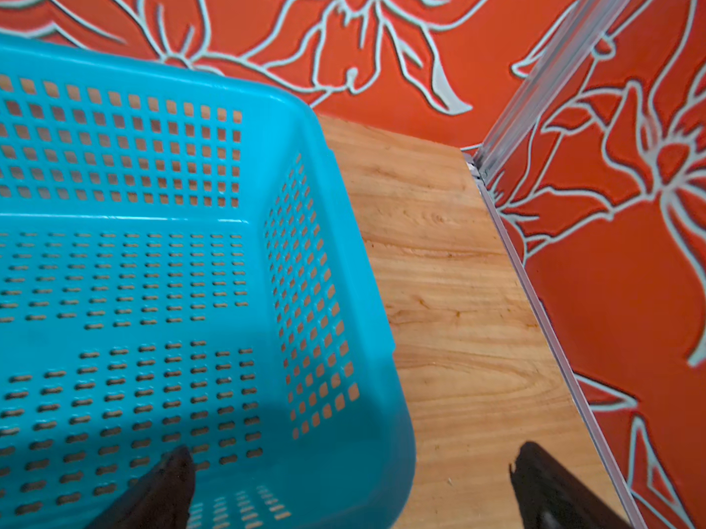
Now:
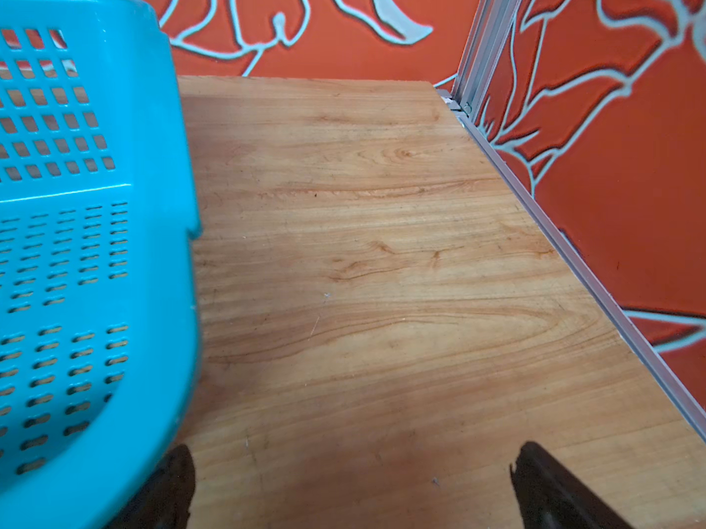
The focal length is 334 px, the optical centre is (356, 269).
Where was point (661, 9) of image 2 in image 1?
[644, 170]
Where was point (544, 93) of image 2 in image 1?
[548, 189]
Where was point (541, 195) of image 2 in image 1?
[530, 268]
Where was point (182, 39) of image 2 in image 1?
[267, 68]
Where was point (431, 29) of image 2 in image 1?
[470, 107]
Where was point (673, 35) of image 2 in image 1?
[648, 192]
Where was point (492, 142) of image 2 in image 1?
[498, 209]
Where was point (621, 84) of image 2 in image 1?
[607, 210]
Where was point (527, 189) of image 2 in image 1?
[520, 259]
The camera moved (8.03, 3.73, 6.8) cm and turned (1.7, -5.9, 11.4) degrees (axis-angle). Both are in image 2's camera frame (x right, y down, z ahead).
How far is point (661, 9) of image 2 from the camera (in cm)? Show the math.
Match in image 1: (644, 170)
Lens distortion: small, but non-square pixels can throw off triangulation
Depth ≈ 25.5 cm
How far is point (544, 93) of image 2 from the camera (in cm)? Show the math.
Match in image 1: (548, 189)
Lens distortion: small, but non-square pixels can throw off triangulation
Depth ≈ 36.6 cm
